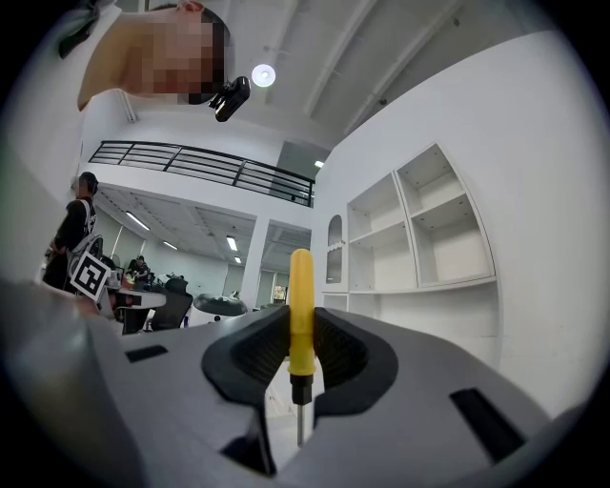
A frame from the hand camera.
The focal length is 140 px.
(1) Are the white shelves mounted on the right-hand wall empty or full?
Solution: The white shelves appear to be empty.
(2) Tell me which of the screwdriver at pixel (x=302, y=315) and the spot at (x=287, y=105) sits nearer to the lens.
Solution: the screwdriver at pixel (x=302, y=315)
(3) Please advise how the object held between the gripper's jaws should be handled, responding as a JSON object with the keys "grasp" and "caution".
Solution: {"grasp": "Hold it firmly by the yellow handle, keeping the metal shaft free.", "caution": "Keep the tip directed away from people and avoid letting the handle slip or rotate."}
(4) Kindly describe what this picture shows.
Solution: A wide-angle view shows a gripper holding a yellow-handled screwdriver in a white, high-ceilinged room with wall shelves, a railed upper level, a person with a blurred face close to the camera, and other people in the background.
(5) I want the one farther from the camera, the spot at (x=283, y=136) or the spot at (x=394, y=128).
Solution: the spot at (x=283, y=136)
